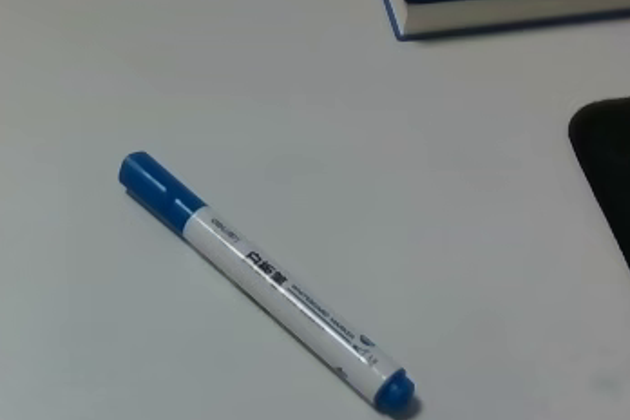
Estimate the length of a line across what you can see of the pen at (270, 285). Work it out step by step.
Actual size ≈ 13.7 cm
Opposite edges: (127, 160), (407, 404)
Apparent size = √((407 - 127)² + (404 - 160)²) = 371 px
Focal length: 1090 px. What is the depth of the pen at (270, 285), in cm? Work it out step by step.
Depth = focal length · actual size / apparent size = 1090 · 13.7 / 371 = 40.3 cm
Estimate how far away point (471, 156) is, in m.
0.435
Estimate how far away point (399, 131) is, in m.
0.440
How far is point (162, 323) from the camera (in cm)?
39.1
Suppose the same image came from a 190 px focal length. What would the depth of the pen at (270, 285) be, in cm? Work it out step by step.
Depth = focal length · actual size / apparent size = 190 · 13.7 / 371 = 7.0 cm
